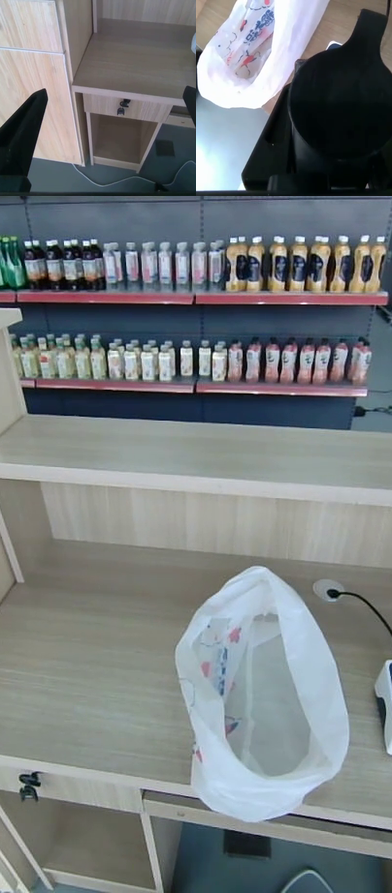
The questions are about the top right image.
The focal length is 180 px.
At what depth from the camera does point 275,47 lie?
327 millimetres

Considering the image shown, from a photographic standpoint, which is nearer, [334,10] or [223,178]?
[334,10]

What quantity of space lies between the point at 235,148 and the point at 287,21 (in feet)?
4.48

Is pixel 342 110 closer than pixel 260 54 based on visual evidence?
Yes

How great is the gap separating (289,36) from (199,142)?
177.8 centimetres

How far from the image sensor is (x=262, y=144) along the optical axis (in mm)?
83

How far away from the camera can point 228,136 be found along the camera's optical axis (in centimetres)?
155.8

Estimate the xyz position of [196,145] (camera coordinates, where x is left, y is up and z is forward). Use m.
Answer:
(0.936, -0.463, 1.793)

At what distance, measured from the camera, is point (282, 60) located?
338mm

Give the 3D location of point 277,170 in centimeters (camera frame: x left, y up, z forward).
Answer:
(0.7, -2.9, 7.1)

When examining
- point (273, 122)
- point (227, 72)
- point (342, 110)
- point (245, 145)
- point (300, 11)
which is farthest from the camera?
point (245, 145)

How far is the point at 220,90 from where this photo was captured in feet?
1.29

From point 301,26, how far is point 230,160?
1.42 m

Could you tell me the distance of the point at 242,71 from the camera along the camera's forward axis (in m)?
0.45

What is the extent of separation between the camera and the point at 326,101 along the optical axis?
0.06m

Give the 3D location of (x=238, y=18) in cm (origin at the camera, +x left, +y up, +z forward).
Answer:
(13.1, 19.1, 43.4)

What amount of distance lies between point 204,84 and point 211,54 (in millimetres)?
68

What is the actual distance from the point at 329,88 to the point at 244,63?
42.2cm

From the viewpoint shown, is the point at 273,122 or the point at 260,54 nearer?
the point at 273,122

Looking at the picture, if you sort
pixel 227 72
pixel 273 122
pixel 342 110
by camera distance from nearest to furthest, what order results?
pixel 342 110
pixel 273 122
pixel 227 72

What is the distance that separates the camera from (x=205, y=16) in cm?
68.3

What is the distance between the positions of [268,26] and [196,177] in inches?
68.78

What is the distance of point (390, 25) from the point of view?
0.960 ft
